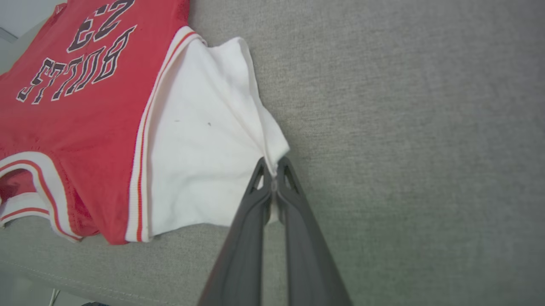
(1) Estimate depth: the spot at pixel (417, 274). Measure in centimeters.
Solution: 9.6cm
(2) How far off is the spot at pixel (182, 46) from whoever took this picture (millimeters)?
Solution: 152mm
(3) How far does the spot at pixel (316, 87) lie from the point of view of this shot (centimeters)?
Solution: 13.1cm
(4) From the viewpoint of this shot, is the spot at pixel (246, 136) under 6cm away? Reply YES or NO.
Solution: NO
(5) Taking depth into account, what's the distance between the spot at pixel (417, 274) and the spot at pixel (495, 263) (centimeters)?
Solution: 3.5cm
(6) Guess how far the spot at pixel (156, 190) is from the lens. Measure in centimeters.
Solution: 14.1cm
